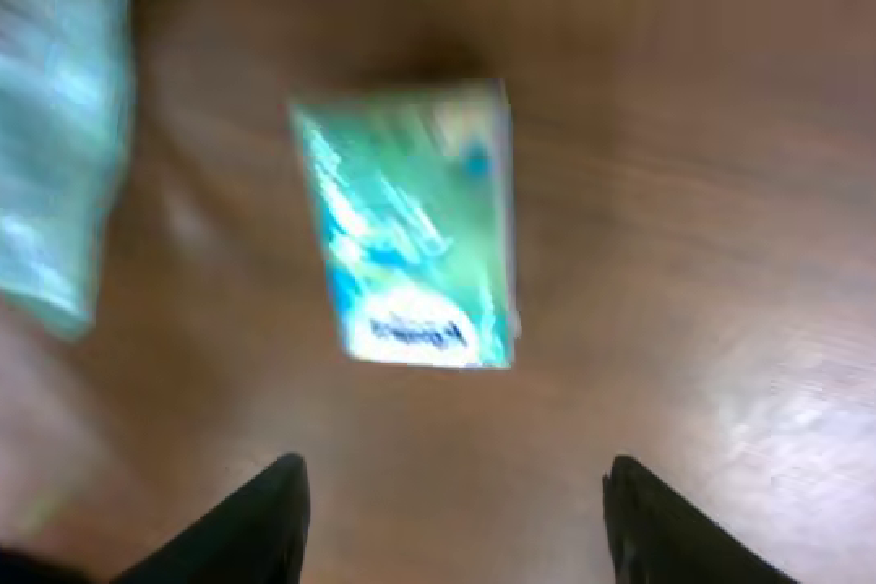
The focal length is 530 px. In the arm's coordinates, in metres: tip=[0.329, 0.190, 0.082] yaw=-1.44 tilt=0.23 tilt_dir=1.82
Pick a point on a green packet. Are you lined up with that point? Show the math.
Green packet: pixel (406, 151)
Spot straight below the gripper: (500, 332)
Error right in the image ≈ -0.025 m
Error up in the image ≈ 0.048 m
Image right, in the arm's axes = (cos(yaw), sin(yaw)) = (cos(-1.44), sin(-1.44)) = (0.130, -0.991)
Image up, in the arm's axes = (-sin(yaw), cos(yaw)) = (0.991, 0.130)
Move = error right × image right + error up × image up = -0.025 × (0.130, -0.991) + 0.048 × (0.991, 0.130) = (0.044, 0.031) m
Goal = tip + move = (0.329, 0.190) + (0.044, 0.031) = (0.373, 0.221) m
Length of the move = √(0.044² + 0.031²) = 0.054 m
Lined up (within 0.02 m)? 0.054 ≥ 0.02, so no
